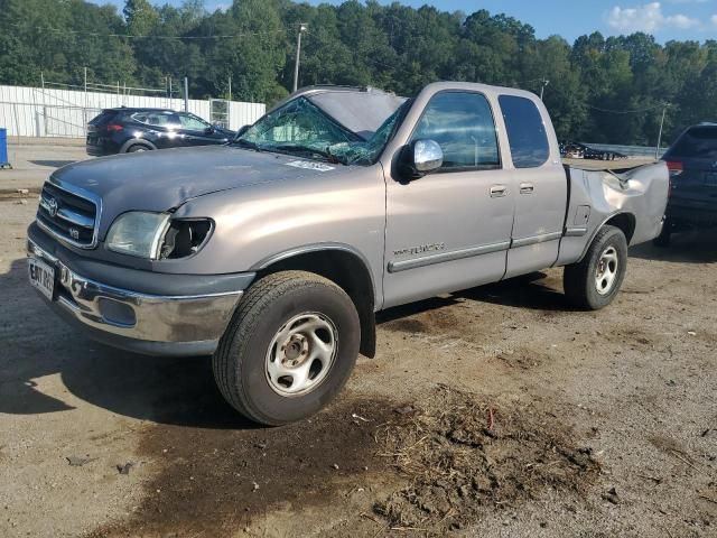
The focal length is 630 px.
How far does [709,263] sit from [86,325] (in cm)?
805

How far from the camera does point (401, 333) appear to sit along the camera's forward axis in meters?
5.08

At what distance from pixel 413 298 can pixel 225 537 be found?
6.62 feet

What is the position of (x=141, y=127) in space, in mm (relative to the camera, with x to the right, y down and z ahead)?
(-5411, -3537, 15828)

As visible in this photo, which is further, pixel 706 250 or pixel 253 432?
pixel 706 250

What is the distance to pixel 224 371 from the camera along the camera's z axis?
3168mm

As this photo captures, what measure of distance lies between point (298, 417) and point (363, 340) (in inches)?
25.8

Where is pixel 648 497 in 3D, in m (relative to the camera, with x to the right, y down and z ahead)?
(1.37, 1.08, 2.99)

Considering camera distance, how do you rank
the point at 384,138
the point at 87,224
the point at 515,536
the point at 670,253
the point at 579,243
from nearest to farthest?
the point at 515,536
the point at 87,224
the point at 384,138
the point at 579,243
the point at 670,253

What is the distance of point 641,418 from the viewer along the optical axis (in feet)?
12.5

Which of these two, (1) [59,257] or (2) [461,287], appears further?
(2) [461,287]

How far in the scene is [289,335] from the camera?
3.38 meters

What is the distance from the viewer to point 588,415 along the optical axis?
3.81m

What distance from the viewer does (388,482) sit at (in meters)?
3.00

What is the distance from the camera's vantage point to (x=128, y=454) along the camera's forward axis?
10.4ft

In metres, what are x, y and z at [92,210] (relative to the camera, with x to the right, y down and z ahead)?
(-1.39, -0.31, 3.31)

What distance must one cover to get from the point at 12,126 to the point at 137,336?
131 ft

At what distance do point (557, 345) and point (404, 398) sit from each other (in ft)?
5.59

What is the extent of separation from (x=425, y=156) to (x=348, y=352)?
1.23 metres

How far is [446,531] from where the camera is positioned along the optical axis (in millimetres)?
2660

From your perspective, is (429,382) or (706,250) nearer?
(429,382)

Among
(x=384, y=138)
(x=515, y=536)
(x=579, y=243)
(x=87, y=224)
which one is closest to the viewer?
(x=515, y=536)

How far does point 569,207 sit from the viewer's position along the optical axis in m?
5.25
